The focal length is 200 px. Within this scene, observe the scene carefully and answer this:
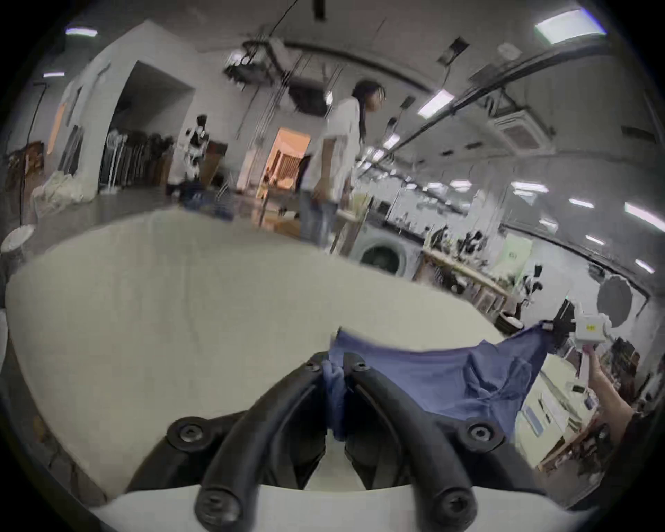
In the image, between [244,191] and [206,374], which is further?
[244,191]

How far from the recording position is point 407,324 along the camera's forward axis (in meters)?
0.668

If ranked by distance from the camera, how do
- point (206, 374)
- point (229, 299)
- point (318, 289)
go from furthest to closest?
point (318, 289) > point (229, 299) > point (206, 374)

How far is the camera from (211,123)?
3587mm

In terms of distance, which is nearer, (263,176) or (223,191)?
(223,191)

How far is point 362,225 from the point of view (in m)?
1.551

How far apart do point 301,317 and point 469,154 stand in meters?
10.151

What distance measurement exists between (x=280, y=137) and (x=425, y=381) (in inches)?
285.83

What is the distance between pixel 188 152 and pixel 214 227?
3237mm

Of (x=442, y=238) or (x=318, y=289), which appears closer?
(x=318, y=289)

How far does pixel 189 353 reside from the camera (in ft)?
0.849

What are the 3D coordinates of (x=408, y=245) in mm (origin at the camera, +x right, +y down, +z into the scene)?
(645, -179, 1605)

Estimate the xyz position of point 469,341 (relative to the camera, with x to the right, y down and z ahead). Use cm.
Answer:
(60.4, 33.1, 69.7)

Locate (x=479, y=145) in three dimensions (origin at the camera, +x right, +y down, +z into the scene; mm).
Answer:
(5822, -4803, 5441)

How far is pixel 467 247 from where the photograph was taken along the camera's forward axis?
3930 mm

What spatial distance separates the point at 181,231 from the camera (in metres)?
0.584

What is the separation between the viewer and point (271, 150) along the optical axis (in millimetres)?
5565

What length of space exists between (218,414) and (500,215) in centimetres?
820.2

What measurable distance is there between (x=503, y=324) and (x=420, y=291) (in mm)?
3649

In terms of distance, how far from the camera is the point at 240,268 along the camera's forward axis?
1.833 feet

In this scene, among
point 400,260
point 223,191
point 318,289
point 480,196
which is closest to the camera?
point 318,289

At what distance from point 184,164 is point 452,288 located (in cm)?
612.5

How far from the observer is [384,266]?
5.616 feet
